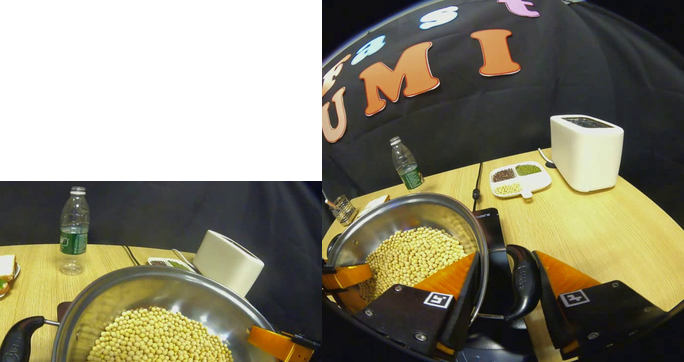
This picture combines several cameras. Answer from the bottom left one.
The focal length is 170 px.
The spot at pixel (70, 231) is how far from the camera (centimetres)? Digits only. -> 27.6
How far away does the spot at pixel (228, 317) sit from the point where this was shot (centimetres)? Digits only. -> 26.1
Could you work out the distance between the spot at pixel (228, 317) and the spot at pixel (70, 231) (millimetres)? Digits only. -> 327
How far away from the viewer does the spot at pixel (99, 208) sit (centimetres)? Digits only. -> 49.9
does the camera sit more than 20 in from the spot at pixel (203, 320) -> No
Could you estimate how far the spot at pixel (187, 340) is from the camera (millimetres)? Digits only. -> 228
